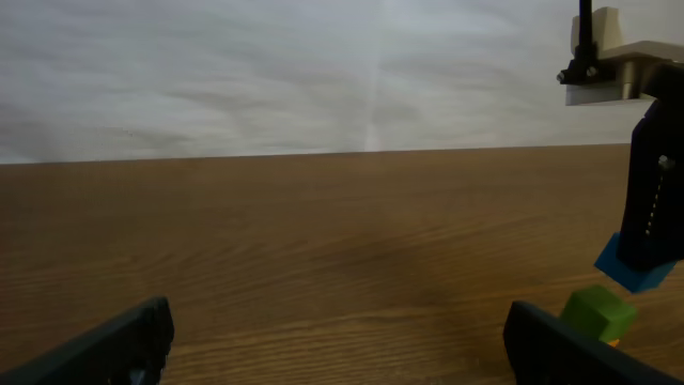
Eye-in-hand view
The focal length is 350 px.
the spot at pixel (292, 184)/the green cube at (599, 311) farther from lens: The spot at pixel (292, 184)
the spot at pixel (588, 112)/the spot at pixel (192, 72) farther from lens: The spot at pixel (588, 112)
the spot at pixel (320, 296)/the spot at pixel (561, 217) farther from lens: The spot at pixel (561, 217)
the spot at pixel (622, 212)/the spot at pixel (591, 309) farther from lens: The spot at pixel (622, 212)
